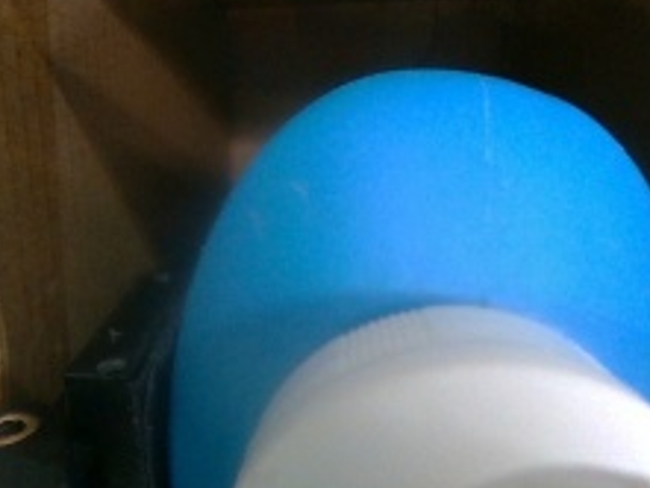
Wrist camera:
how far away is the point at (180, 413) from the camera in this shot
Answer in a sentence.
Along the camera's viewing axis, the point at (180, 413) is 7.9 centimetres out.
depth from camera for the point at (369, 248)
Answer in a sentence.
Seen from the camera, the point at (369, 248) lies at a depth of 7.2 centimetres.
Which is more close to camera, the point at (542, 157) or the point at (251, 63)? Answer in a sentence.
The nearer to the camera, of the point at (542, 157) and the point at (251, 63), is the point at (542, 157).
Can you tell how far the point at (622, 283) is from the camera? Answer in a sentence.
Seen from the camera, the point at (622, 283) lies at a depth of 7.6 centimetres.
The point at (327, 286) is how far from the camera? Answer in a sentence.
The distance between the lens and the point at (327, 286) is 7.2 centimetres.
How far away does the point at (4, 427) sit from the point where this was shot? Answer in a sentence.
From where the picture was taken, the point at (4, 427) is about 7.0 centimetres away.
